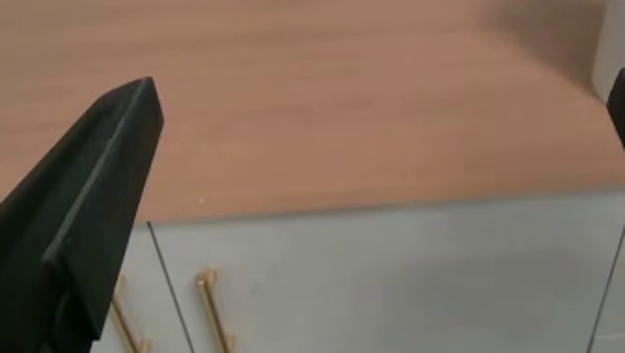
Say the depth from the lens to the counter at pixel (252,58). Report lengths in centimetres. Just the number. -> 62.8
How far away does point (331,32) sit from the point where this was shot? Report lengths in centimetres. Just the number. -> 66.1
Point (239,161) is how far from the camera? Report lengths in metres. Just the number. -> 0.498
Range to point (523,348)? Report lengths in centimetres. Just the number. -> 64.1
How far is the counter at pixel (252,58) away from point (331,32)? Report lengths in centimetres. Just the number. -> 9.6
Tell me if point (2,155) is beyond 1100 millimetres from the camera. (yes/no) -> No.
